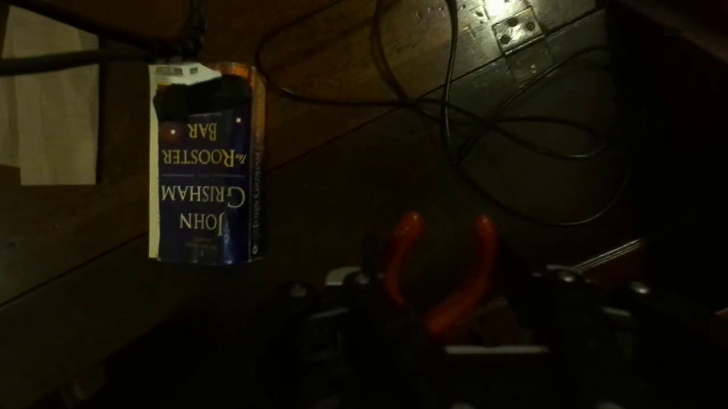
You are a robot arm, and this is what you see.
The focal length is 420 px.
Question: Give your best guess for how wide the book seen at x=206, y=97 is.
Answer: 10.9 cm

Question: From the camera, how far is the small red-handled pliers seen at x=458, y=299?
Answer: 18.3 cm

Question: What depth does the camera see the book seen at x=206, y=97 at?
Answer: 39.7 cm

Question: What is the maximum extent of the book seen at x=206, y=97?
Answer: 18.9 cm

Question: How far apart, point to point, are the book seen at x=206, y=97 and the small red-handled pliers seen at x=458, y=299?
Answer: 32.2 cm

